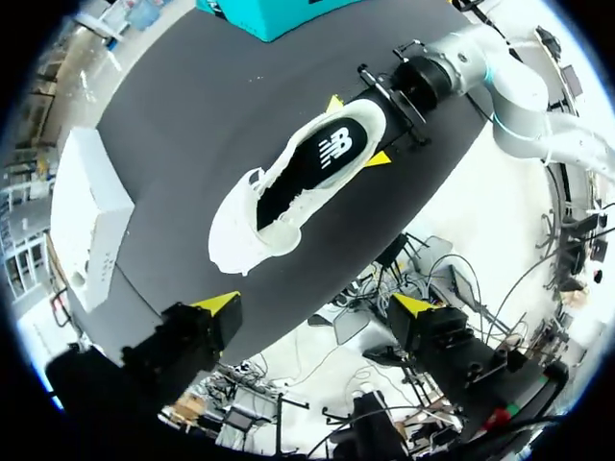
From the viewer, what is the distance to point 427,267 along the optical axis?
85.4cm

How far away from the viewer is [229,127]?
0.899 feet

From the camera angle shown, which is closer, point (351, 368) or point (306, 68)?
point (306, 68)

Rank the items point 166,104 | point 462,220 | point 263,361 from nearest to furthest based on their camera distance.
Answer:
1. point 166,104
2. point 462,220
3. point 263,361

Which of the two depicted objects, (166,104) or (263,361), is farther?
(263,361)

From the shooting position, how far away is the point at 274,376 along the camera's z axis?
1.332 metres

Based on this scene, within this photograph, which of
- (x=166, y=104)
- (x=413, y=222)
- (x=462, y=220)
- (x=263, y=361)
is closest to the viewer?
(x=166, y=104)

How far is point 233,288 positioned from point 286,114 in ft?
0.995

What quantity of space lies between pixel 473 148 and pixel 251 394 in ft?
8.688

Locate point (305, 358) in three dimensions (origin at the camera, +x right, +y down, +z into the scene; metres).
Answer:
(-0.052, 1.003, 1.294)

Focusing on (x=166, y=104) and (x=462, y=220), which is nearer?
(x=166, y=104)

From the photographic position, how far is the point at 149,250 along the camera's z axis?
1.011 feet

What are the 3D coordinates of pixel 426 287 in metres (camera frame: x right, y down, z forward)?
(0.560, 0.302, 0.848)

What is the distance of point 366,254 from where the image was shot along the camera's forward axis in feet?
1.064

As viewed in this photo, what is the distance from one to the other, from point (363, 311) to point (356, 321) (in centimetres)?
6.1

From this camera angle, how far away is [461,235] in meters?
1.145

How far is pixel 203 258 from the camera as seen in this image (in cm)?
31.5

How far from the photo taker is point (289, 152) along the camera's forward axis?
200 millimetres

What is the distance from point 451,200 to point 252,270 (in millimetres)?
1287

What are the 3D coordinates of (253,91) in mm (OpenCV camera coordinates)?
(-94, -215, 263)

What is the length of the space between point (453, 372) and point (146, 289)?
51.6 centimetres

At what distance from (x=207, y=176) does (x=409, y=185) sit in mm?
332

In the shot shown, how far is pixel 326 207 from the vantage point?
0.306 m
